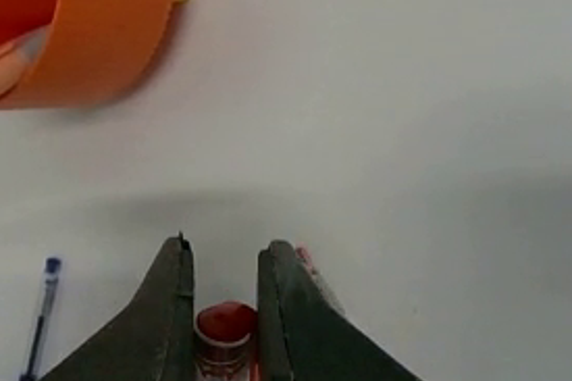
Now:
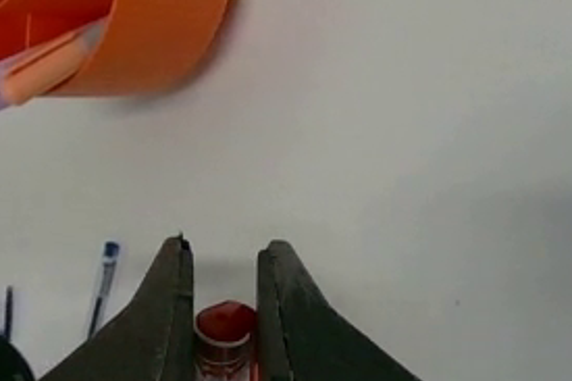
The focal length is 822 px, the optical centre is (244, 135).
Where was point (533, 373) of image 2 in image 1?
[494, 378]
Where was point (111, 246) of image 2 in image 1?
[52, 262]
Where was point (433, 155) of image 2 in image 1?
[388, 161]
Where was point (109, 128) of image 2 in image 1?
[49, 139]
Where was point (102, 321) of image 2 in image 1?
[47, 339]
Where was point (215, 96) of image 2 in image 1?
[161, 105]
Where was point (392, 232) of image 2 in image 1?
[347, 240]
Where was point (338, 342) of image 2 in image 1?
on the gripper
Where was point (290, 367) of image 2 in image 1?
on the gripper
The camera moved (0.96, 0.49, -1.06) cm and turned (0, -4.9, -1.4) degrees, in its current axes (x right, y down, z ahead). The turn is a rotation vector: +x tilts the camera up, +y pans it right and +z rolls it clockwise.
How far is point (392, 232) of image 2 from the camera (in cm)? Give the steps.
In image 1: (347, 240)
Lens distortion: small
Without the rotation = (347, 240) rotated by (0, 4.9, 1.4) degrees = (417, 245)
Shift in x = 417 - 392 = 25 px
Pixels from centre = 417 - 244 = 173 px
Depth = (focal length * move right - pixels from centre * move ahead) / shift = (822 * 0.96 - 173 * (-1.06)) / 25 = (789.12 - (-183.38)) / 25 = 972.5 / 25 = 38.9 cm
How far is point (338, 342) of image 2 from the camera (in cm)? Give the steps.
In image 1: it moves with the camera, so can't triangulate
Depth ~ 9.4 cm
